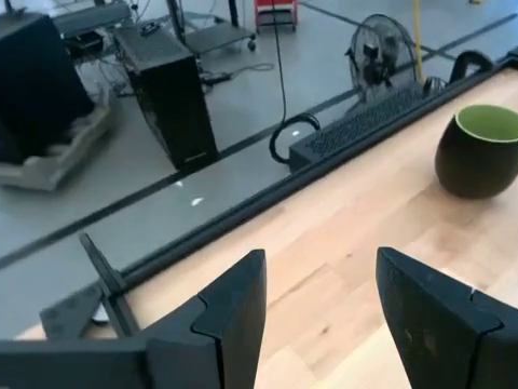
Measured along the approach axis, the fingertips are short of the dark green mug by 31 centimeters.
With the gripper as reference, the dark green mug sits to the right.
